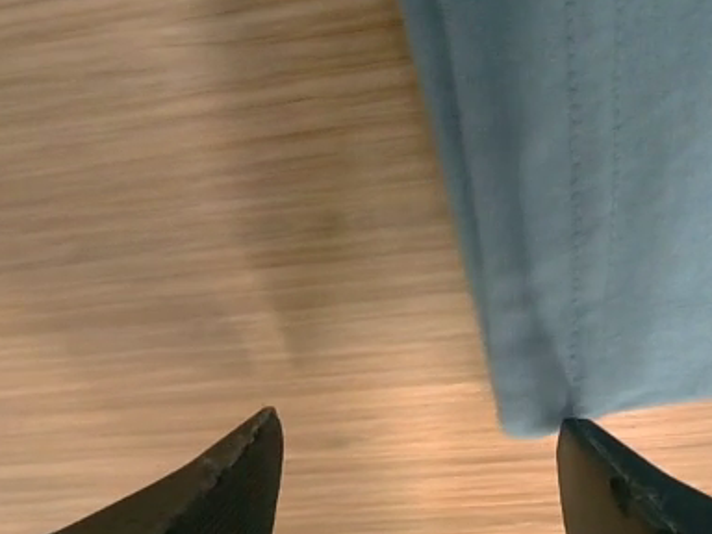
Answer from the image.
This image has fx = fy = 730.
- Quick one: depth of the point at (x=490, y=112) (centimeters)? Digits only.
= 10.9
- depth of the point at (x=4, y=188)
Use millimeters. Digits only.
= 131
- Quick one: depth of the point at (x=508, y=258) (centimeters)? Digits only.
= 12.7
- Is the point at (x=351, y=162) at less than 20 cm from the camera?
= Yes
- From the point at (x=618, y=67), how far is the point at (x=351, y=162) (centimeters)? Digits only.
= 4.3
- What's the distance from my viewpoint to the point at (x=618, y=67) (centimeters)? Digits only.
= 10.1
